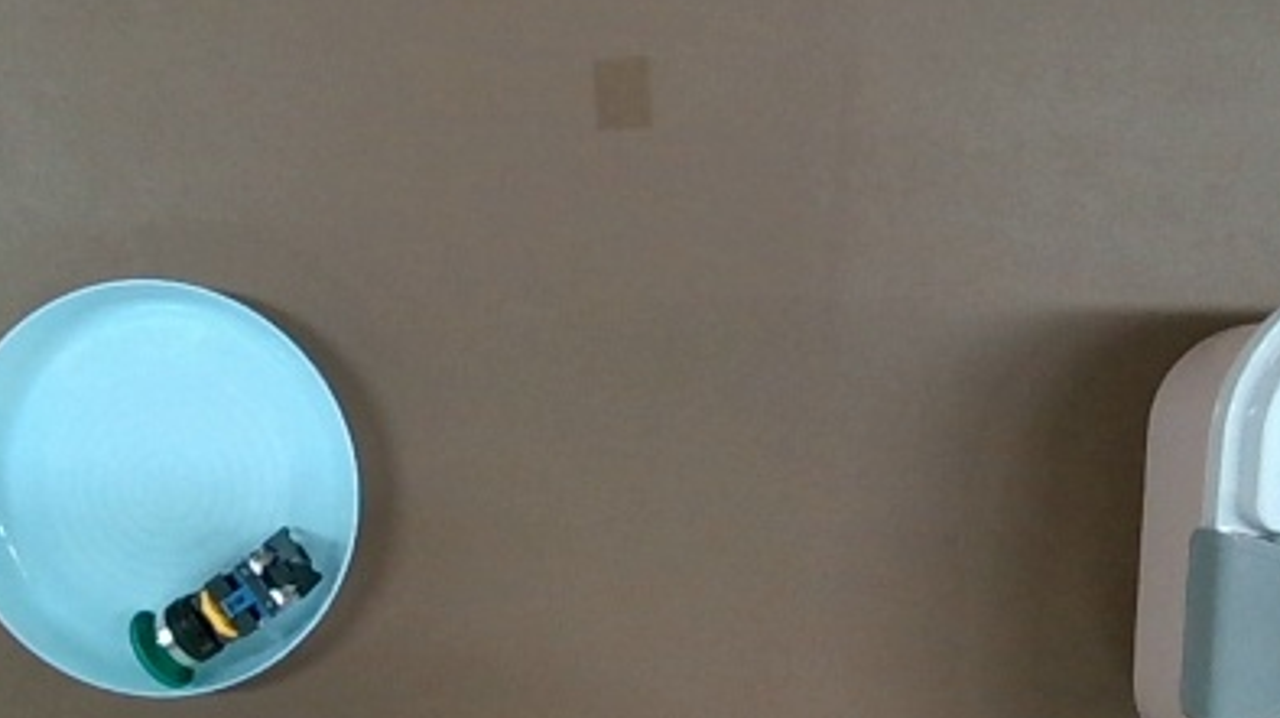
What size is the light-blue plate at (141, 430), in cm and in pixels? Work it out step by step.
Actual size ≈ 18.5 cm
Edge pixels: (4, 340), (302, 638)
Apparent size = √((302 − 4)² + (638 − 340)²) = 421 px
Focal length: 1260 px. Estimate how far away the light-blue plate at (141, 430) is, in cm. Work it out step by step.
Distance from the camera = focal length × actual size ÷ apparent size = 1260 × 18.5 ÷ 421 = 55.4 cm
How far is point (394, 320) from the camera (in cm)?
55.0
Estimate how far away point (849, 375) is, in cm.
54.1
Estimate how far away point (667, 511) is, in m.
0.552
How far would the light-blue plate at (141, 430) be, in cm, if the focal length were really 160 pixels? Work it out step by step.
Distance from the camera = focal length × actual size ÷ apparent size = 160 × 18.5 ÷ 421 = 7.0 cm
